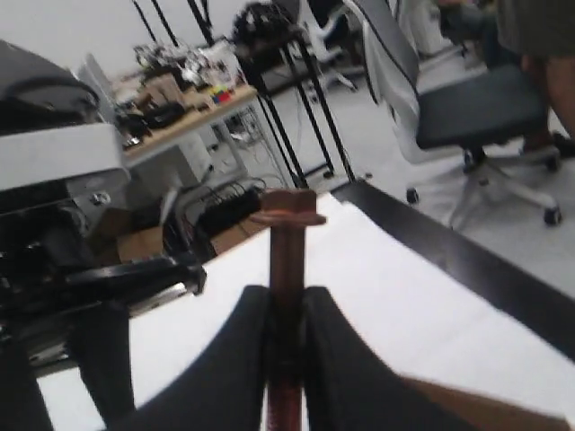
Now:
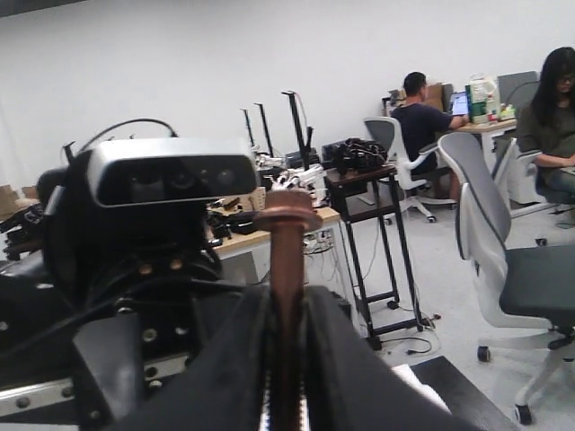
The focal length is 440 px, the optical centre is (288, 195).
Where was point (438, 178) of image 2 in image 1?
[353, 44]
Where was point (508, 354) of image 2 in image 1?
[432, 191]
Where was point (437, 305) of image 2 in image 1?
[367, 165]
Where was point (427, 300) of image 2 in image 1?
[357, 162]
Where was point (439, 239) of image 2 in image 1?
[362, 106]
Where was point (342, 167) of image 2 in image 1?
[249, 38]
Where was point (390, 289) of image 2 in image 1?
[323, 161]
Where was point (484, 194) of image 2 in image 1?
[390, 36]
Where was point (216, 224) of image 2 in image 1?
[133, 125]
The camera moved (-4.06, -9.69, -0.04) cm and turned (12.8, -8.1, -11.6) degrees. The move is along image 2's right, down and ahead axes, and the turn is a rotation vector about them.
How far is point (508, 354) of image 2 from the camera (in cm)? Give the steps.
Match in image 1: (432, 191)
Lens distortion: small
Without the rotation = (432, 191) rotated by (-12.8, 8.1, 11.6) degrees = (498, 332)
Parallax in y = 332 - 354 = -22 px
Pixels from centre = 332 - 195 = 137 px
Depth = (focal length * move down - pixels from centre * move ahead) / parallax = (440 * (-9.69) - 137 * (-0.04)) / (-22) = (-4263.6 - (-5.48)) / (-22) = -4258.12 / (-22) = 193.6 cm
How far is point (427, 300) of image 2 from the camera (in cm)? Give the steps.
Match in image 1: (357, 162)
Lens distortion: small
Without the rotation = (357, 162) rotated by (-12.8, 8.1, 11.6) degrees = (419, 283)
Parallax in y = 283 - 300 = -17 px
Pixels from centre = 283 - 195 = 88 px
Depth = (focal length * move down - pixels from centre * move ahead) / parallax = (440 * (-9.69) - 88 * (-0.04)) / (-17) = (-4263.6 - (-3.52)) / (-17) = -4260.08 / (-17) = 250.6 cm
